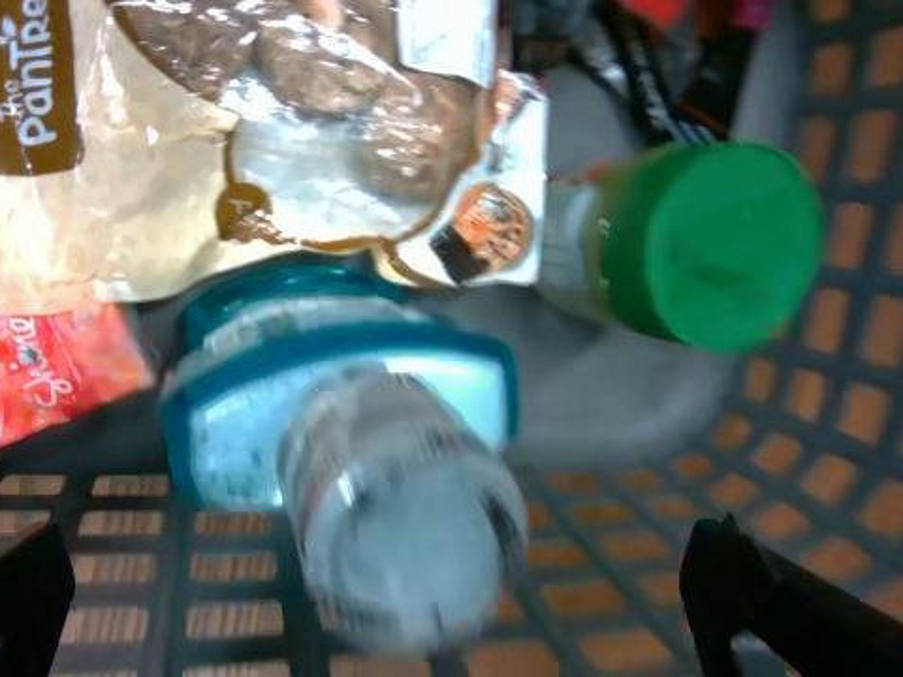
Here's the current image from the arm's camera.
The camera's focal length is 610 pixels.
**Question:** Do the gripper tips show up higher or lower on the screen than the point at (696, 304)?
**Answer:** lower

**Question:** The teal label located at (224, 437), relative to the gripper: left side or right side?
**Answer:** left

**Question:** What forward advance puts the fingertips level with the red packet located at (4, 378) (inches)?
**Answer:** 3.9 inches

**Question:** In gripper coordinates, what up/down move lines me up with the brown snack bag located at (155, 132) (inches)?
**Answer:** 1.9 inches up

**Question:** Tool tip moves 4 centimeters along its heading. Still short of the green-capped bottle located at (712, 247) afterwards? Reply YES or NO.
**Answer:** YES

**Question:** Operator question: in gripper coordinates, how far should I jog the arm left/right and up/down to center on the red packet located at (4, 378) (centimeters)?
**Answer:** 12.1 centimeters left; 2.6 centimeters down

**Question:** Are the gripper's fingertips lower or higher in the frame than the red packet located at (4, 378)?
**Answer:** lower

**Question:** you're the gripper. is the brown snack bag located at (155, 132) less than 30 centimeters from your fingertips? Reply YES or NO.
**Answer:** YES

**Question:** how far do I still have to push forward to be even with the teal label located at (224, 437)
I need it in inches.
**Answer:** 0.9 inches

